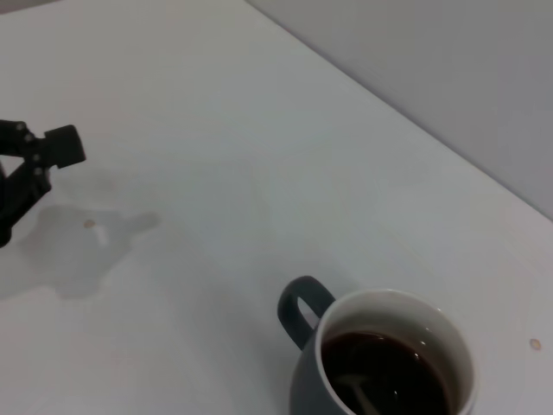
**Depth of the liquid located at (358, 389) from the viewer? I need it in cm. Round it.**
~28 cm

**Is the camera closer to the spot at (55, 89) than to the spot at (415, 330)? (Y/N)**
N

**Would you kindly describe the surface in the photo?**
It is a smooth, pale, whitish surface with a few small brownish spots.

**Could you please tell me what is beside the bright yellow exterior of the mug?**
The mug's exterior is actually dark grey rather than bright yellow, and beside it is a pale surface.

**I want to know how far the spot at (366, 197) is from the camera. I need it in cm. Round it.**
~44 cm

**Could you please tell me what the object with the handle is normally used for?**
Holding hot drinks

